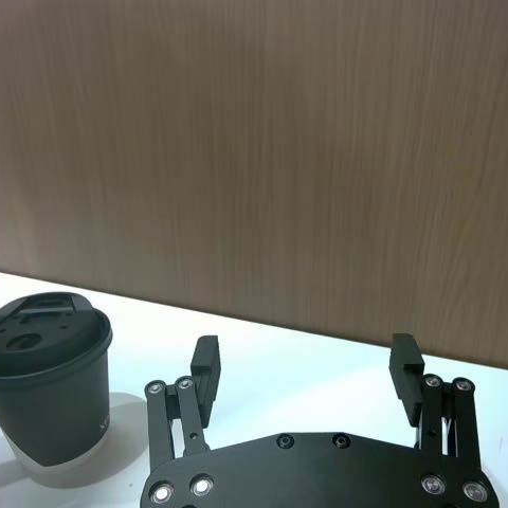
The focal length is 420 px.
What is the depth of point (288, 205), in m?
0.415
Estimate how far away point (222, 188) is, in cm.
43.2
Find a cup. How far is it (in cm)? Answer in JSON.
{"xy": [39, 393], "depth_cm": 24.7}
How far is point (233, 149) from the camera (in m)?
0.411
